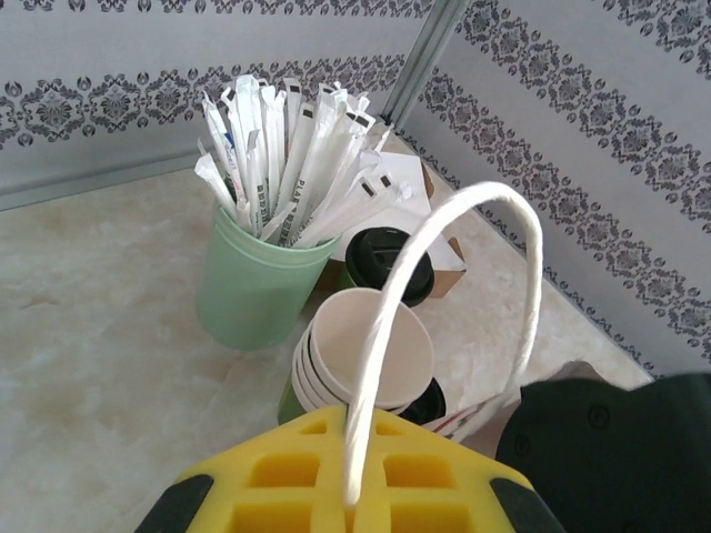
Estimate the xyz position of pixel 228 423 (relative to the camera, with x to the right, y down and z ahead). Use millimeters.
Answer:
(-105, 134, 380)

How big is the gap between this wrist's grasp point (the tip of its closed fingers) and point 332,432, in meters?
0.016

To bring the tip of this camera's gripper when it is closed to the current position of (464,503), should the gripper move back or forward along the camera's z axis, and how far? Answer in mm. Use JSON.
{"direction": "back", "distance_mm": 35}

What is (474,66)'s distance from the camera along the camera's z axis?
72.4 centimetres

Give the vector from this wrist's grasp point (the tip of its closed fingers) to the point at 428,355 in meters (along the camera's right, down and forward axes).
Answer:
(0.055, 0.025, 0.209)

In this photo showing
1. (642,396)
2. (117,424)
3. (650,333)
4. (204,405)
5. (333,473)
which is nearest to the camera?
(333,473)

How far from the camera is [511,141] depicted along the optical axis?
0.727 metres

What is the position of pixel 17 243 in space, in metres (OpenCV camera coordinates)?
(-0.313, -0.025, 0.408)

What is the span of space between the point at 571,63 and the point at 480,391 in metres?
0.486

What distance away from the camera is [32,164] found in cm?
45.4

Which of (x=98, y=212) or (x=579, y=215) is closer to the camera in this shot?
(x=98, y=212)

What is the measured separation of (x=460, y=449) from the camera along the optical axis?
73mm

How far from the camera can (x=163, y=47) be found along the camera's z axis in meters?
0.457

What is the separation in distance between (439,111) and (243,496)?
0.829m

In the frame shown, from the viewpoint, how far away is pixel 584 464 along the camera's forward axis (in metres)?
0.111

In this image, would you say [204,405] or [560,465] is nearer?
[560,465]

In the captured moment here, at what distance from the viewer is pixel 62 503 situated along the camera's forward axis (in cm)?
30.6

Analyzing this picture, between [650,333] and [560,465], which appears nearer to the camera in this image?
[560,465]

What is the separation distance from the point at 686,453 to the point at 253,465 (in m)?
0.091

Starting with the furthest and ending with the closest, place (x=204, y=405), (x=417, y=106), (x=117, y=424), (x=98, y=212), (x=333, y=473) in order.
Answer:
(x=417, y=106) > (x=98, y=212) > (x=204, y=405) > (x=117, y=424) > (x=333, y=473)

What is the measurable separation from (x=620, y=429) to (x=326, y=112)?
276mm

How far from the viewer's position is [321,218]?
0.307 metres

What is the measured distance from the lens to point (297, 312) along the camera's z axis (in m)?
0.420

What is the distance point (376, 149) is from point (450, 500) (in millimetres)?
295

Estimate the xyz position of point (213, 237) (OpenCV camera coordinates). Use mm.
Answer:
(-105, -26, 342)

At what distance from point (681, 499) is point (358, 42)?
68.9 centimetres

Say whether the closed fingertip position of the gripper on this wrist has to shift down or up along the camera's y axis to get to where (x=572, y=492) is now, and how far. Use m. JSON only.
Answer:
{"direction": "down", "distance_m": 0.023}
